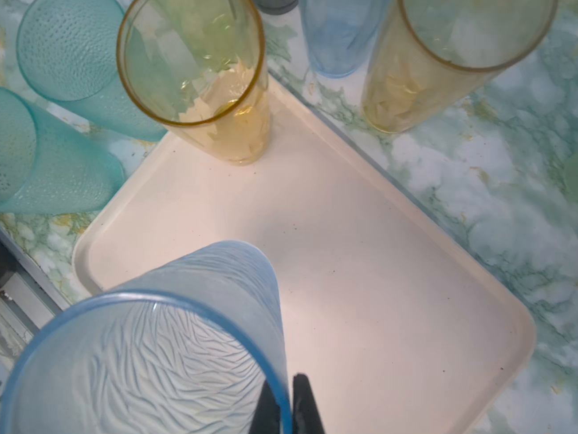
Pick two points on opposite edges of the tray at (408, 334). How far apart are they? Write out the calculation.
Real size ≈ 39.1 cm
Edge pixels: (148, 156), (470, 428)
Apparent size = √((470 − 148)² + (428 − 156)²) = 422 px
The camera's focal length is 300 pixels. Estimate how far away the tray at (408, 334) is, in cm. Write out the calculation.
Depth = focal length × real size ÷ apparent size = 300 × 39.1 ÷ 422 = 27.8 cm
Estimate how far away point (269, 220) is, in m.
0.300
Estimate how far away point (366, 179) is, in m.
0.296
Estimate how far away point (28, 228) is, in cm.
31.7
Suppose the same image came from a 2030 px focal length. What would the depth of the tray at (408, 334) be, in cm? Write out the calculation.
Depth = focal length × real size ÷ apparent size = 2030 × 39.1 ÷ 422 = 188.1 cm
